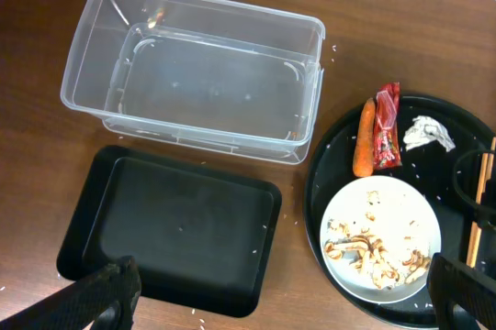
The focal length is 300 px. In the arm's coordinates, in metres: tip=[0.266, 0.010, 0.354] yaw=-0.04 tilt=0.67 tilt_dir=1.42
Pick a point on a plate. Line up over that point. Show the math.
Plate: pixel (402, 212)
Going straight down, the gripper lands at: (265, 237)
Gap right in the image ~ 0.213 m
Gap up in the image ~ 0.039 m
Image right, in the arm's axes = (cos(yaw), sin(yaw)) = (cos(-0.04), sin(-0.04)) = (0.999, -0.040)
Image up, in the arm's axes = (-sin(yaw), cos(yaw)) = (0.040, 0.999)
Move = gap right * image right + gap up * image up = 0.213 * (0.999, -0.040) + 0.039 * (0.040, 0.999) = (0.214, 0.030) m
Target = tip + move = (0.266, 0.010) + (0.214, 0.030) = (0.480, 0.040) m
Distance to move = sqrt(0.214**2 + 0.030**2) = 0.216 m
Lined up before the move (within 0.02 m)? 0.216 >= 0.02, so no
